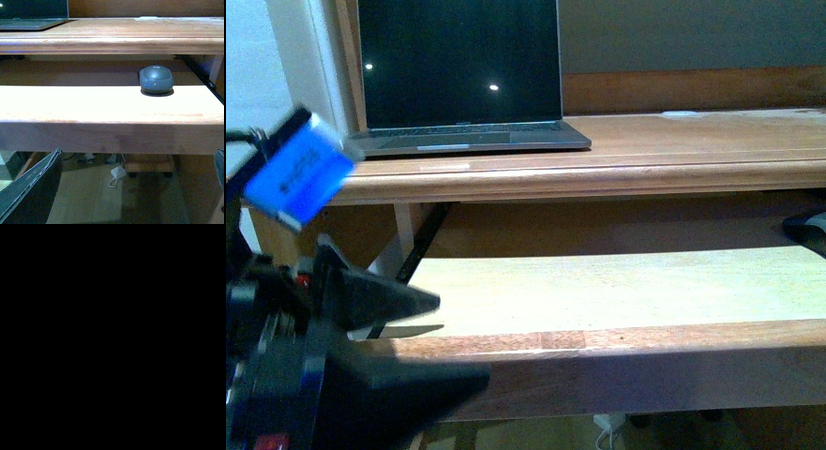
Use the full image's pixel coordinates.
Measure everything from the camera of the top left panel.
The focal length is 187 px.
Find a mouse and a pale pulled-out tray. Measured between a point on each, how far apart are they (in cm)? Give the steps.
Mouse: at (156, 79), depth ≈ 28.8 cm
Pale pulled-out tray: at (66, 99), depth ≈ 29.1 cm
Offset across the image ≈ 14.5 cm
Depth offset = 29.1 - 28.8 = 0.3 cm
Straight-line distance = √(offset across the image² + depth offset²) = √(14.5² + 0.3²) = 14.5 cm
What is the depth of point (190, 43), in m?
0.288
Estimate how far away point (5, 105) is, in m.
0.277
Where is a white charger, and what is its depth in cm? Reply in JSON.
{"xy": [118, 172], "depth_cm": 101.2}
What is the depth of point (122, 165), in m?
1.065
